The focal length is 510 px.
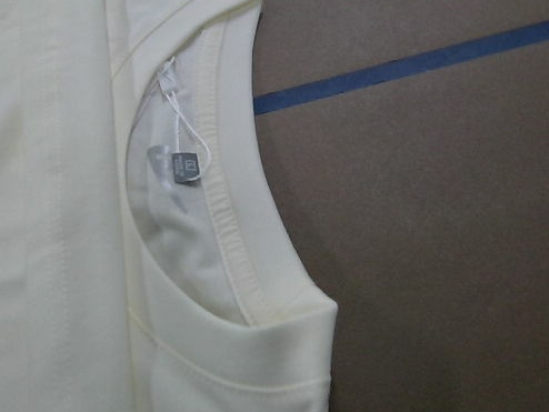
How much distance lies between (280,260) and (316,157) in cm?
4.9

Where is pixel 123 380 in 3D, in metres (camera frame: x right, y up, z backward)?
(-0.056, -0.065, -0.193)

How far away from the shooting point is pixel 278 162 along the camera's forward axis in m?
0.23

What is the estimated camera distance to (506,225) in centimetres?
20.2

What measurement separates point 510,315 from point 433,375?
3.6 centimetres

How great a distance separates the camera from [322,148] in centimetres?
22.6

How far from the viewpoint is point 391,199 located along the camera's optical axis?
0.697 feet

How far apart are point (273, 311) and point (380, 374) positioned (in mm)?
45

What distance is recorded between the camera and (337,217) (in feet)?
0.70

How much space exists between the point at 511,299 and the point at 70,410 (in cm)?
16.7

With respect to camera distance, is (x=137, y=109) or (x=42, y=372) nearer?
(x=42, y=372)

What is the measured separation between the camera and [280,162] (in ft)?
0.74

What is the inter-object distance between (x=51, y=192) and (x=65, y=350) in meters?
0.07

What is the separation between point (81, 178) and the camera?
0.23 m

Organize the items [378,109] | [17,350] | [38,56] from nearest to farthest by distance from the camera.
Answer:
[17,350] → [378,109] → [38,56]

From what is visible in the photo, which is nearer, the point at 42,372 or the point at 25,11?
the point at 42,372

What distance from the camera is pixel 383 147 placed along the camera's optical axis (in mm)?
222

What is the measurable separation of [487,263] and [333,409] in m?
0.08

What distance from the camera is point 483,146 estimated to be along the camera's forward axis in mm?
216

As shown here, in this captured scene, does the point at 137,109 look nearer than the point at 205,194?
No

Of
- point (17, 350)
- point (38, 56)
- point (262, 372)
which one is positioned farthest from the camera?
point (38, 56)

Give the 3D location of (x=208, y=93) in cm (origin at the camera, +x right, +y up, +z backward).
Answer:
(-3.1, 5.3, -24.0)

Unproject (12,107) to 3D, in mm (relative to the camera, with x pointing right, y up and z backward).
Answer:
(-131, 50, -254)
